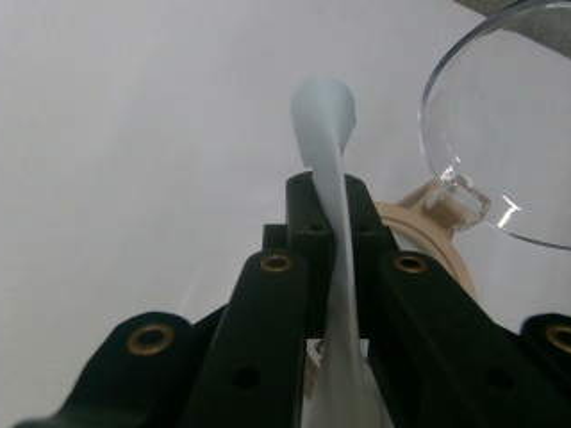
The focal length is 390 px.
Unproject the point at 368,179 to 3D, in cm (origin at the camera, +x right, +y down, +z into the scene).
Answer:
(5.6, -2.3, 25.7)

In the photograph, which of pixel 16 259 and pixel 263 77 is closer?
pixel 16 259

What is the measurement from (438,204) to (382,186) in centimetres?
11.0

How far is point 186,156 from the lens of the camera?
24.2 cm

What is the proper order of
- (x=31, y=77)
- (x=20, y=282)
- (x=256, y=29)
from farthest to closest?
(x=256, y=29)
(x=31, y=77)
(x=20, y=282)

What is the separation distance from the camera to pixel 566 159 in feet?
0.938

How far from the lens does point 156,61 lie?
0.257 meters

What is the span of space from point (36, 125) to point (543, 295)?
0.341 meters

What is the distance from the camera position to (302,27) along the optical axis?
0.282 meters

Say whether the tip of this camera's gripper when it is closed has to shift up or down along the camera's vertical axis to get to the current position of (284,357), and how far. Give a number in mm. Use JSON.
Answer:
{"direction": "down", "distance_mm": 25}

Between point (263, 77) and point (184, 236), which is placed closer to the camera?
point (184, 236)

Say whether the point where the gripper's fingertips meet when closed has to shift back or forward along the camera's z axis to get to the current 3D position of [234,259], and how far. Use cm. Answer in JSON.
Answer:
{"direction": "forward", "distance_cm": 12.1}

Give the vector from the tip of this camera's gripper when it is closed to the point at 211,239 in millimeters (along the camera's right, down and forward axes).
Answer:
(-51, 20, 122)

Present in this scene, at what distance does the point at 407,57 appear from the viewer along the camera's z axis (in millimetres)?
289

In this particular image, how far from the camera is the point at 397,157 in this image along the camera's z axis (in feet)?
0.868

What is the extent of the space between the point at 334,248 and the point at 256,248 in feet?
0.476

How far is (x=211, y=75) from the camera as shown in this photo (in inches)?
10.23

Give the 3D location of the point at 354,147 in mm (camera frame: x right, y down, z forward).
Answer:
(47, -45, 261)

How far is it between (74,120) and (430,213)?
0.697ft

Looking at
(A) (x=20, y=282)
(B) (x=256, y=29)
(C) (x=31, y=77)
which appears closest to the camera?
(A) (x=20, y=282)

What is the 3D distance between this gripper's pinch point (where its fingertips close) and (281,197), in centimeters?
13.7

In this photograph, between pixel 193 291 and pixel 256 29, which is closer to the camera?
pixel 193 291

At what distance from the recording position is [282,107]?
0.261 metres

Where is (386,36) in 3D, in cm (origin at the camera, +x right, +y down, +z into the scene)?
(7.7, -13.5, 29.1)

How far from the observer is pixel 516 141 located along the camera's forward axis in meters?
0.282

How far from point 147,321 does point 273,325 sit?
0.022 metres

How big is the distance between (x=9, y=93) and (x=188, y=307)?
0.169 m
